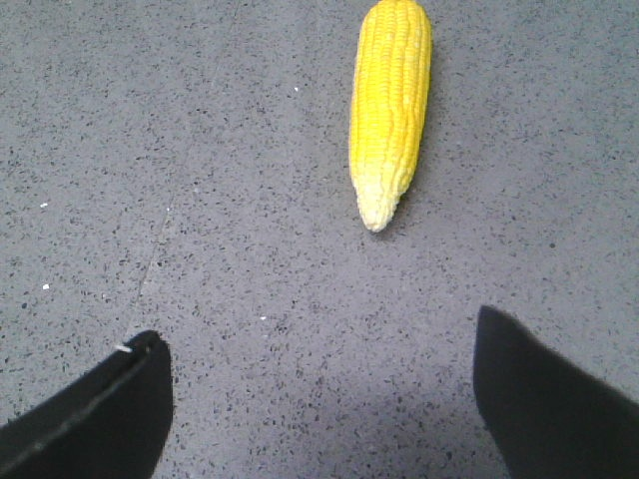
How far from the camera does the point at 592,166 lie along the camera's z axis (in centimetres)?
33.0

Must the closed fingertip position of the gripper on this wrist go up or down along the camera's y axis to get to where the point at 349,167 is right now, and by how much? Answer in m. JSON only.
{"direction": "up", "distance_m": 0.069}

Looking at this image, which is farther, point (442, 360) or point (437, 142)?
point (437, 142)

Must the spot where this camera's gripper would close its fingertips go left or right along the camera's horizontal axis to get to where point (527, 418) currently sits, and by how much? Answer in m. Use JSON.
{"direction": "right", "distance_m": 0.036}

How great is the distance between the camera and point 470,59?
1.263 feet

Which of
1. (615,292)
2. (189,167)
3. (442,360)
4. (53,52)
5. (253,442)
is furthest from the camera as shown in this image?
(53,52)

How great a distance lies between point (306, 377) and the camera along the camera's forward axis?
0.257 metres

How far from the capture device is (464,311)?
0.904ft

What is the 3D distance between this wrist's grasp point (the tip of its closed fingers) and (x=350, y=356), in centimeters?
15.1

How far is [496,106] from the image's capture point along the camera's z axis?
1.178ft

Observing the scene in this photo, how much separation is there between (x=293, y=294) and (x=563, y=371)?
0.202 metres

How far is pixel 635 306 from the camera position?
0.277 m

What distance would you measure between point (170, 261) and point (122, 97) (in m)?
0.146

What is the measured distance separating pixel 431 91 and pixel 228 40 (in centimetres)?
16.7

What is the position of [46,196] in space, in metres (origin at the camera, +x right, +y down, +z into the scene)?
(-0.171, -0.020, 0.315)

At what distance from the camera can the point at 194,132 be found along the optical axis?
345 mm

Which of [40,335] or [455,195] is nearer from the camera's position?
[40,335]

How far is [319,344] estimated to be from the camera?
266 mm

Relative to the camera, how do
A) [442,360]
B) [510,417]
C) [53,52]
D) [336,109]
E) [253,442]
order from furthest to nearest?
1. [53,52]
2. [336,109]
3. [442,360]
4. [253,442]
5. [510,417]

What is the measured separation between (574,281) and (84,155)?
31.8cm

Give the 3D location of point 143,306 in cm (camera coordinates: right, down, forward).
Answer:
(-9.7, 4.4, 27.7)

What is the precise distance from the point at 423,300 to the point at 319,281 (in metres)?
0.060

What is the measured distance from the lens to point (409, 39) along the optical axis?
32.9cm

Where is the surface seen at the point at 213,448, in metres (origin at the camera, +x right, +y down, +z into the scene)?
(-0.050, 0.107, 0.239)

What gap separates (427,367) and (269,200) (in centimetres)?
13.9

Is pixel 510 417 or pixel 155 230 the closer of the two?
pixel 510 417

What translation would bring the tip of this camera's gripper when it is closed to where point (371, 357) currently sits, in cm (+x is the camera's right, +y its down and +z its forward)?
(2.7, 3.7, 14.6)
